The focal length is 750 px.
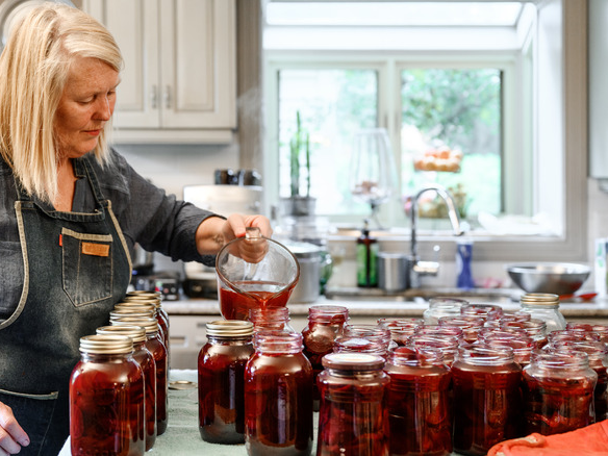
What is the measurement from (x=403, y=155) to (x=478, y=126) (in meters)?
0.51

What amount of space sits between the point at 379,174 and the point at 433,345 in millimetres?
2637

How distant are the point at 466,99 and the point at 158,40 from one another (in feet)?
7.05

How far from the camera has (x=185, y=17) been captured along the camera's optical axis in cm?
321

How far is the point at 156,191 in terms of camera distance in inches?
72.5

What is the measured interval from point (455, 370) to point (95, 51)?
919mm

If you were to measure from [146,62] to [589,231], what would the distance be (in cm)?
218

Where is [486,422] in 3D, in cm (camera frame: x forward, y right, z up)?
(114, 27, -29)

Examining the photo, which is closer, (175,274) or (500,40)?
(175,274)

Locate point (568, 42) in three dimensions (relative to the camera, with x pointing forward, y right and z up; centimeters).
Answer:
(353, 123, 86)

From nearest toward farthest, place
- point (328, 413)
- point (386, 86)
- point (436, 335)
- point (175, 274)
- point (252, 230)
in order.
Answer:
point (328, 413) < point (436, 335) < point (252, 230) < point (175, 274) < point (386, 86)

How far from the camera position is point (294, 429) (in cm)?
112

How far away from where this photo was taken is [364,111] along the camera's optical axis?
4.52 m

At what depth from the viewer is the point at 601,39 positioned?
132 inches

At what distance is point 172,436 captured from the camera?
4.19 feet

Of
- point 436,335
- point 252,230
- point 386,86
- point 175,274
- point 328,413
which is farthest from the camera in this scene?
point 386,86

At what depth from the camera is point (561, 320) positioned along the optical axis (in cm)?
154

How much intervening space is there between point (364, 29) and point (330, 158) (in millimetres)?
785

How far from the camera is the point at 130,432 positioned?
1064 mm

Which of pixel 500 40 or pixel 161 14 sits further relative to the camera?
pixel 500 40

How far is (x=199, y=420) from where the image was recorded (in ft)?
4.13

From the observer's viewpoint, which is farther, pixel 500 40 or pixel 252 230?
pixel 500 40

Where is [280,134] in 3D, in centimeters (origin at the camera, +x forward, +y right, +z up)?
(444, -14, 55)
